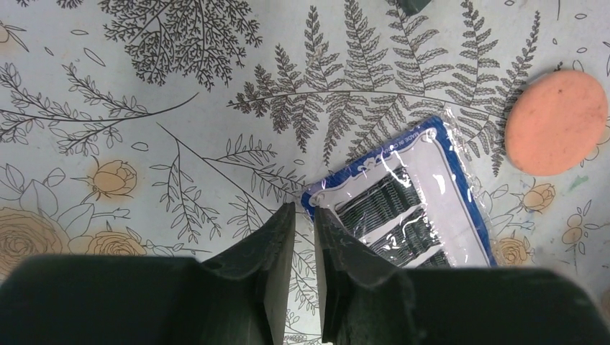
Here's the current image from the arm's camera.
Operator: how far r the fingers from the salmon disc at (555, 122)
I need it in cm. Number only.
Robot: 13.2
